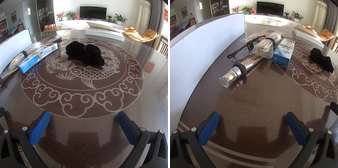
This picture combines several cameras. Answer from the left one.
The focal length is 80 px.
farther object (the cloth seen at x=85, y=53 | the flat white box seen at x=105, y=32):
The flat white box
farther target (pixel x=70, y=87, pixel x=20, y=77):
Pixel x=20, y=77
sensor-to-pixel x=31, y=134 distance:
5.2 centimetres
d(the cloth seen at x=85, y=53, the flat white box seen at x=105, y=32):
27.6 centimetres
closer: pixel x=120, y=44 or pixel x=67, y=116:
Pixel x=67, y=116
